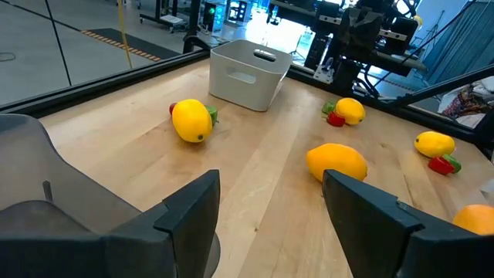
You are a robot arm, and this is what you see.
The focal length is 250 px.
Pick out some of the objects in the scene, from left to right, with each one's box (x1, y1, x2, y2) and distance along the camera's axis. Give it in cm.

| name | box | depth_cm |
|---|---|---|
| yellow lemon | [172, 99, 212, 143] | 32.1 |
| white plastic basket | [209, 39, 292, 111] | 44.1 |
| yellow lemon | [306, 144, 367, 182] | 31.3 |
| red strawberry | [327, 111, 345, 127] | 50.6 |
| yellow lemon | [335, 98, 365, 125] | 51.9 |
| yellow lemon | [414, 131, 455, 158] | 47.9 |
| red strawberry | [428, 157, 455, 175] | 44.8 |
| orange fruit | [453, 205, 494, 235] | 28.3 |

